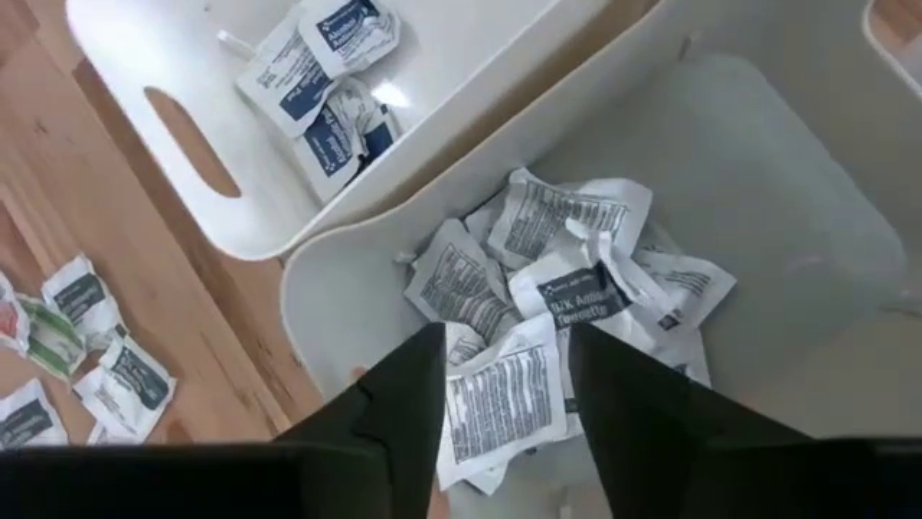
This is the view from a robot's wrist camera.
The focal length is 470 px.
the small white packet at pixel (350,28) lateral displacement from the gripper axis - left: 6.7 cm
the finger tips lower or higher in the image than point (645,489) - higher
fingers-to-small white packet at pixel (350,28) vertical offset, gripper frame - up: 8.1 cm
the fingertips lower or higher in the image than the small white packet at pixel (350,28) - lower
